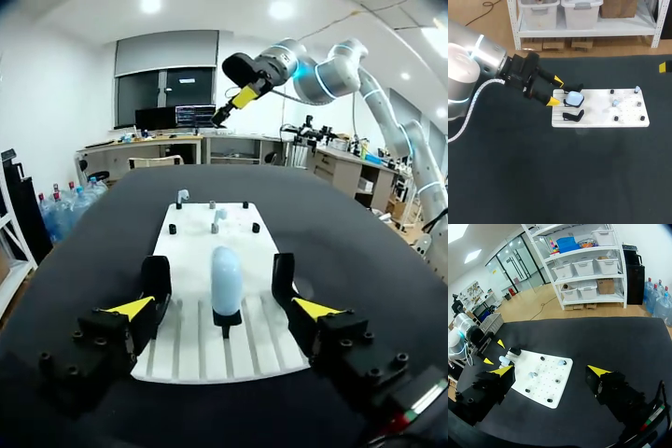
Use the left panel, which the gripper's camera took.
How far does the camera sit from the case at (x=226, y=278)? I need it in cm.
Close to 13.4 centimetres.
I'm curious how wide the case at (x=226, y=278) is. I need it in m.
The case at (x=226, y=278): about 0.022 metres.
